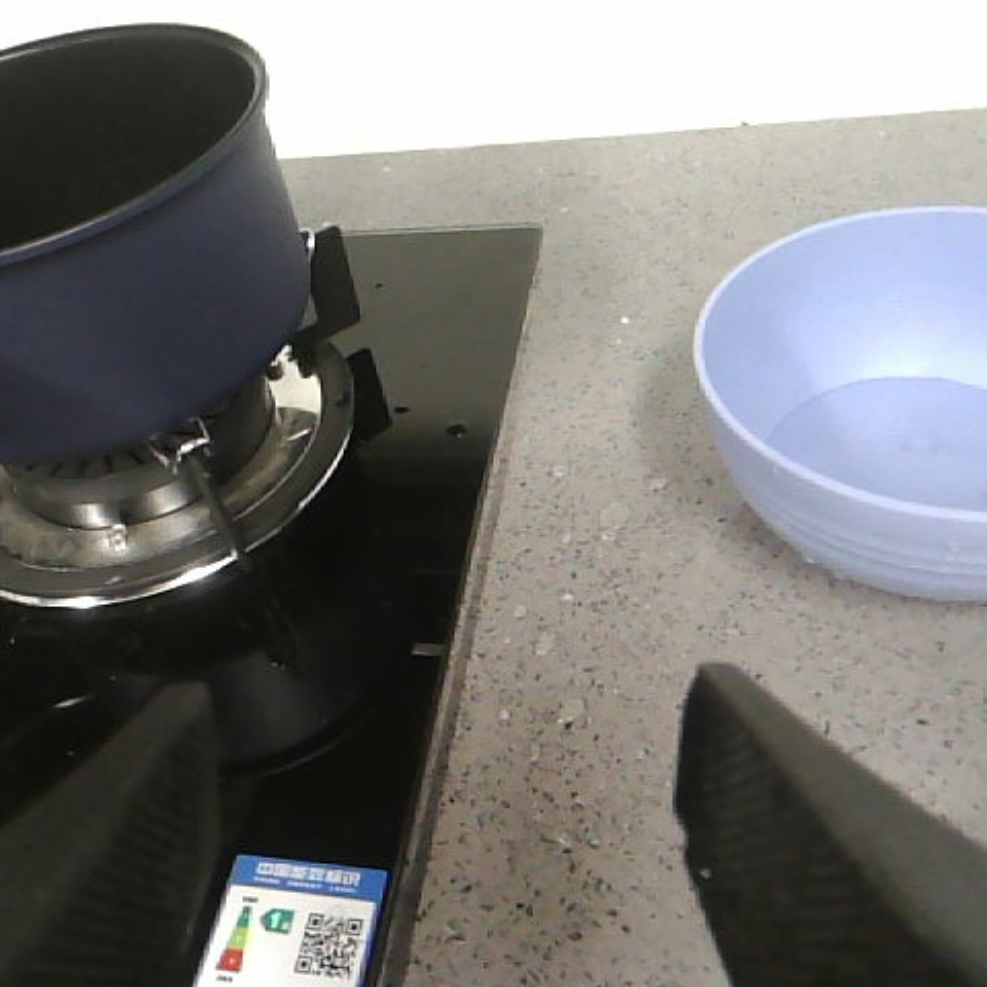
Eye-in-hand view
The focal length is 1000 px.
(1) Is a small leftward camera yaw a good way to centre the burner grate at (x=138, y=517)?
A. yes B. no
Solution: A
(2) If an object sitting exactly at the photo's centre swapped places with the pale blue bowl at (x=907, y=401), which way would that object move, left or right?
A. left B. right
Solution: B
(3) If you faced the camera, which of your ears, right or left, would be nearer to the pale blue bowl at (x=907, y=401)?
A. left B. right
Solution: A
